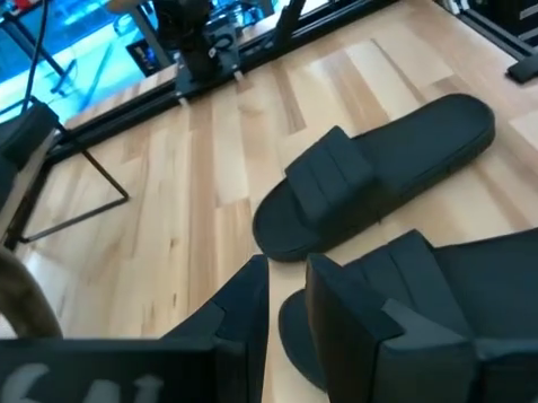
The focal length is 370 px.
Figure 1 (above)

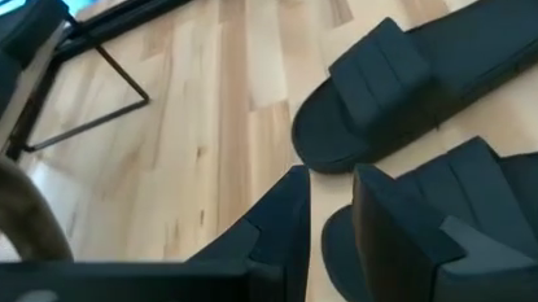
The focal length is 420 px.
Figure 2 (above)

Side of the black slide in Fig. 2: right.
